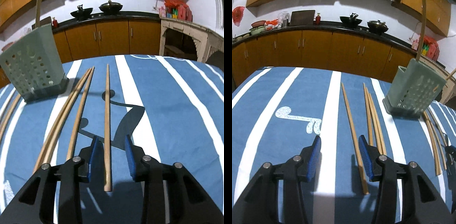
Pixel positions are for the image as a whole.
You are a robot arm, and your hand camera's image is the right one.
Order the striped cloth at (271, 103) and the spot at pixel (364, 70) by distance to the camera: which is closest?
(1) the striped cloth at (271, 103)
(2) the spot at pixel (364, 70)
(1)
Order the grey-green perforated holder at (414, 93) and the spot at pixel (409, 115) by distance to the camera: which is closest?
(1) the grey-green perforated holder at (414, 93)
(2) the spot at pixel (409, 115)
(1)
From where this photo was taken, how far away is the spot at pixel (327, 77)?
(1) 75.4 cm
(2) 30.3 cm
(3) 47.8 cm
(2)
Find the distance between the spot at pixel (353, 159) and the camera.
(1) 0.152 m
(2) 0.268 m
(1)
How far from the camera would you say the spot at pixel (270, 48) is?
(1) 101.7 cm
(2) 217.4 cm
(1)
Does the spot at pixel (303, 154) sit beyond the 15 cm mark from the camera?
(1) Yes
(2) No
(2)
